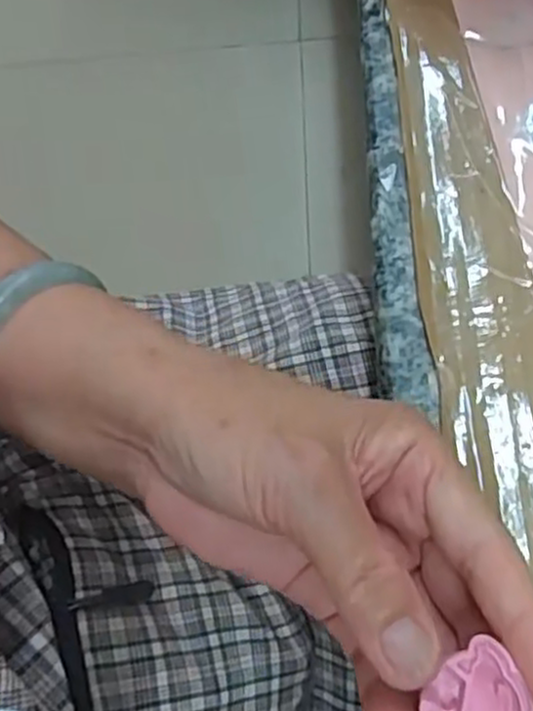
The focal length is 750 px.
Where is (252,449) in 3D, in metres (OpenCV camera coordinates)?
(-0.002, 0.025, 0.208)

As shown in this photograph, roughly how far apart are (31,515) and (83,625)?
0.051 meters

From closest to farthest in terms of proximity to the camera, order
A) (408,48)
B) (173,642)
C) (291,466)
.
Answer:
1. (291,466)
2. (408,48)
3. (173,642)

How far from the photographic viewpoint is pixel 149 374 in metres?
0.237

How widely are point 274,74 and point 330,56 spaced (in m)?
0.112

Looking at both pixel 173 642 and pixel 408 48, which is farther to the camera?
pixel 173 642

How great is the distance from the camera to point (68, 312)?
26.0cm

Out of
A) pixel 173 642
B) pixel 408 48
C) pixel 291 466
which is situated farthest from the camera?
pixel 173 642

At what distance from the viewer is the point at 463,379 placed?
0.258m

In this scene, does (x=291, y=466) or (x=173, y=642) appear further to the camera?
(x=173, y=642)

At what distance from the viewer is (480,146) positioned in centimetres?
27.7

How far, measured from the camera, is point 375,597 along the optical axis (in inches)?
7.53

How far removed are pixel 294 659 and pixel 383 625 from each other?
0.605 feet

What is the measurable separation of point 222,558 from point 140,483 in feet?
0.114

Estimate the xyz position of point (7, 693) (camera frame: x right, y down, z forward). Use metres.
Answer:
(-0.064, 0.085, 0.210)

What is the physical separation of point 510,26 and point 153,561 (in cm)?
27.1

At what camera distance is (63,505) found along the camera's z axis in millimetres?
347

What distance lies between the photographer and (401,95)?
0.955 ft

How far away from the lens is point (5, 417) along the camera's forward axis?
26.8cm

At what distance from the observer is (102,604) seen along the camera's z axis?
31.7cm

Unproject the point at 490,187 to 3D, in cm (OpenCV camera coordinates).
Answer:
(8.6, -6.5, 27.4)

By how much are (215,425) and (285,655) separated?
188 millimetres
